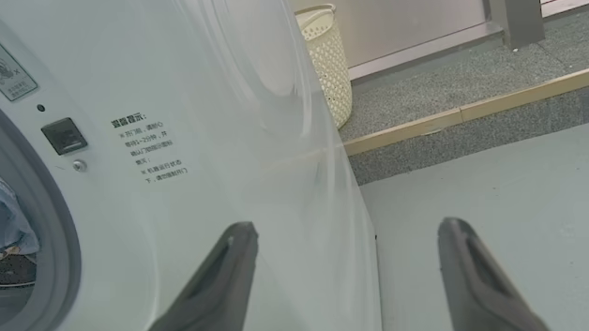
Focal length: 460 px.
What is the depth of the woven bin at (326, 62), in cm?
99.1
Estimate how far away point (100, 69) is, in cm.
26.5
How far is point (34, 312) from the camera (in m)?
0.40
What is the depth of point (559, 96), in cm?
93.9
